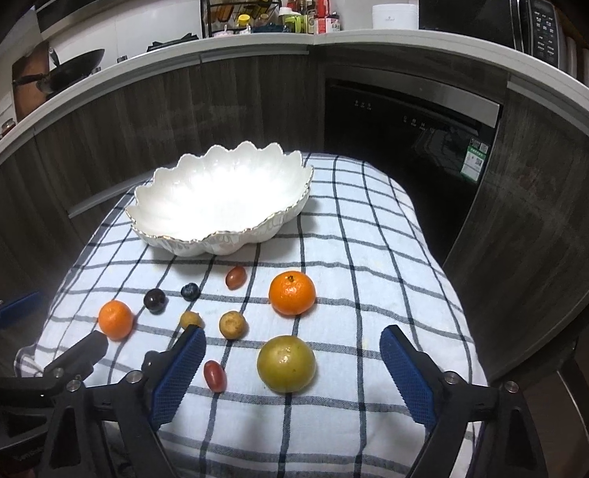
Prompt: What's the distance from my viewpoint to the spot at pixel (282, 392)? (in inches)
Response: Approx. 6.4 inches.

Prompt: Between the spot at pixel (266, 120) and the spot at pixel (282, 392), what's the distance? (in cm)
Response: Approx. 79.4 centimeters.

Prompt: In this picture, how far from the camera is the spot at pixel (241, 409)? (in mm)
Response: Approx. 161 millimeters.

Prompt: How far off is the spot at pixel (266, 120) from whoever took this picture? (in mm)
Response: Approx. 752 millimeters.

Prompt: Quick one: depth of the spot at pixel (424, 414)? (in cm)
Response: Approx. 5.6 centimeters.

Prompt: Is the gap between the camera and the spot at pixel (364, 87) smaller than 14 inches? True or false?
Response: False.

